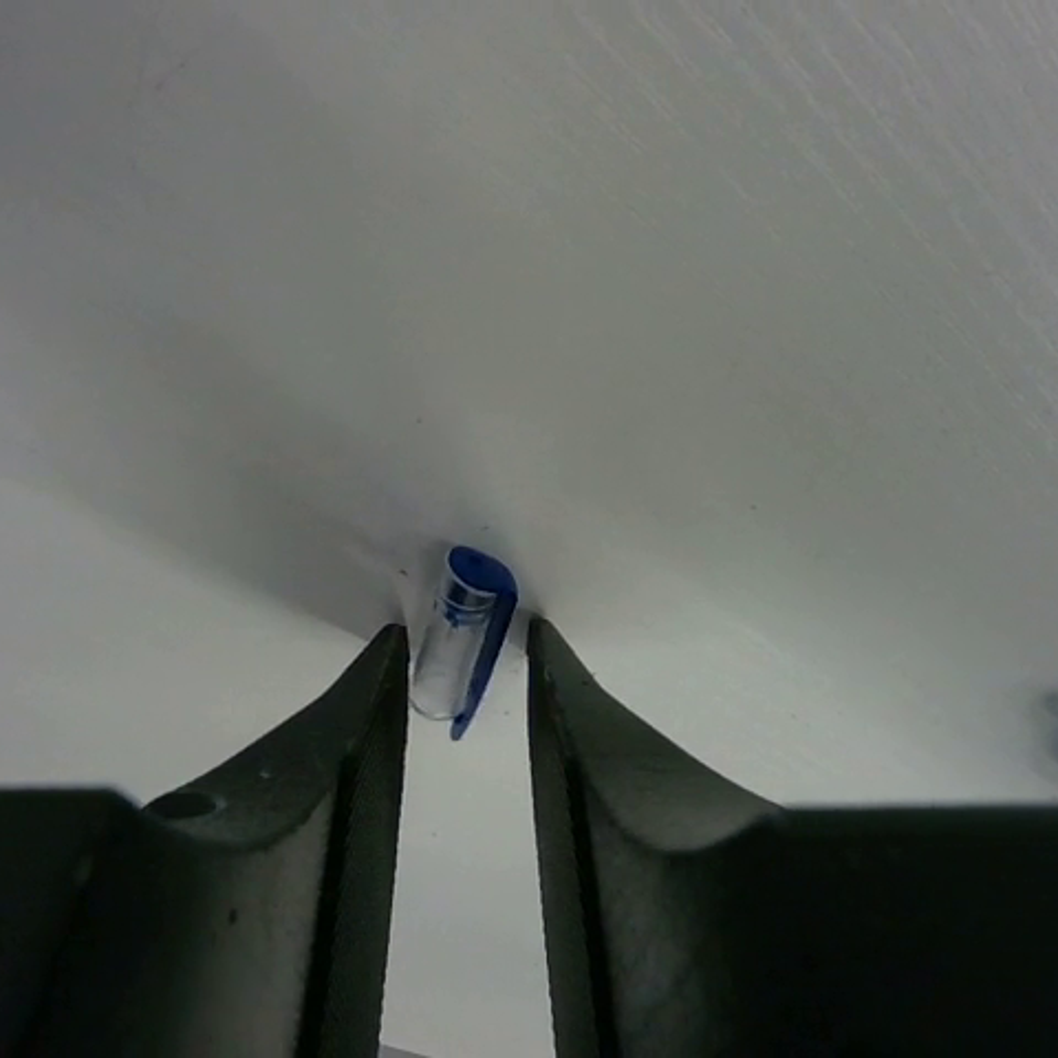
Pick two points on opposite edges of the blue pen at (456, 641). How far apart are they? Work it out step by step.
Physical span ≈ 1.3 cm
Edge pixels: (424, 631), (497, 654)
Span in pixels = √((497 − 424)² + (654 − 631)²) = 77 px
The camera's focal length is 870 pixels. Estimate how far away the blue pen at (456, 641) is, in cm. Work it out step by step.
Distance = focal length × physical span ÷ span in pixels = 870 × 1.3 ÷ 77 = 14.7 cm
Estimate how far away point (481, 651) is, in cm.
14.9
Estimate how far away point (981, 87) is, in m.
0.085
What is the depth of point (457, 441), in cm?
12.1
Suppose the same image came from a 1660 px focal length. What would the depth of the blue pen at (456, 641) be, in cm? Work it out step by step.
Distance = focal length × physical span ÷ span in pixels = 1660 × 1.3 ÷ 77 = 28.0 cm
